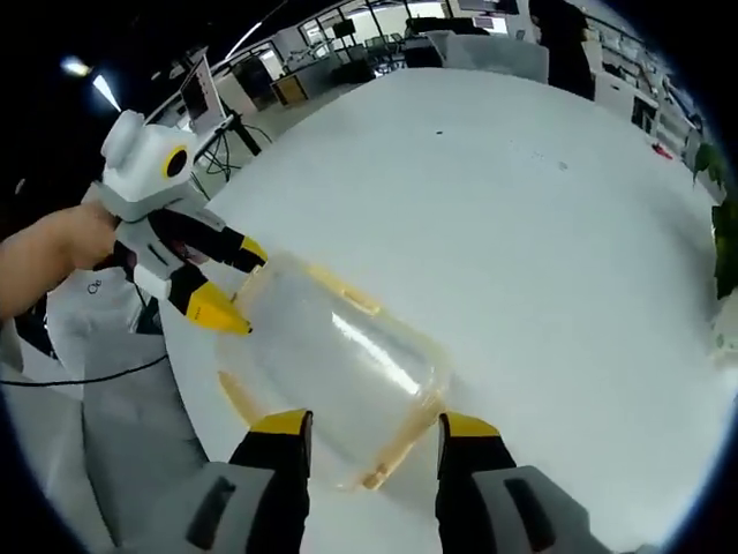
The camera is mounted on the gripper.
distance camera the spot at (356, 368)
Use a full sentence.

Relative to the camera, the spot at (356, 368) sits at a depth of 19.1 cm.

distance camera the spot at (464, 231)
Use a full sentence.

Relative to the camera, the spot at (464, 231) sits at a depth of 23.0 cm.

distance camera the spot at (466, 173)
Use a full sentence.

Relative to the camera, the spot at (466, 173) sits at a depth of 26.7 cm.

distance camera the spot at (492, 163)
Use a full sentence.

Relative to the camera, the spot at (492, 163) sits at a depth of 26.2 cm.

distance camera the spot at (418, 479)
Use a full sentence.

Relative to the camera, the spot at (418, 479) sits at a depth of 14.5 cm.

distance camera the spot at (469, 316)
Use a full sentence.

Relative to the camera, the spot at (469, 316) sits at a depth of 19.2 cm.

